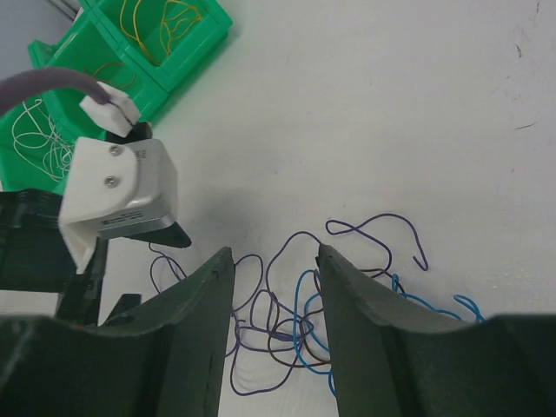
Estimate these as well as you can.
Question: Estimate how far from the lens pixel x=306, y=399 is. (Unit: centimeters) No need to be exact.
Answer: Around 25 centimeters.

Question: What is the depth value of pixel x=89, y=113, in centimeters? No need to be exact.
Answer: Around 17 centimeters.

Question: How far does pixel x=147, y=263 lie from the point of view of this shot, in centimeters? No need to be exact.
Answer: Around 38 centimeters.

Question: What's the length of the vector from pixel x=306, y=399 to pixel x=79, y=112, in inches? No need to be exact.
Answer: Around 18 inches.

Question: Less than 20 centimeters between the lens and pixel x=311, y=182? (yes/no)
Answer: No.

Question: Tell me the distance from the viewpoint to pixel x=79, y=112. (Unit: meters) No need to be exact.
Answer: Around 0.46 meters.

